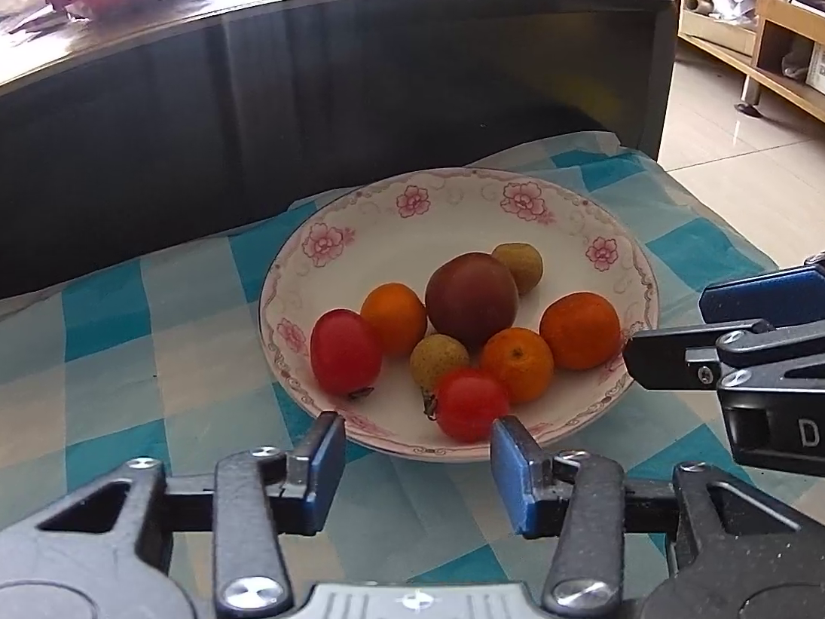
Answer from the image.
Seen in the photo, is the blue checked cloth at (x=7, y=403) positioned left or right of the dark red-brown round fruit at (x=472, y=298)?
Left.

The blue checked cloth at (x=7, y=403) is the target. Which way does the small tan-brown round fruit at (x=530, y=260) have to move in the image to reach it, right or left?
Left.

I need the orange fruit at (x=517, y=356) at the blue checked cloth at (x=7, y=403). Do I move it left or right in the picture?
Left.

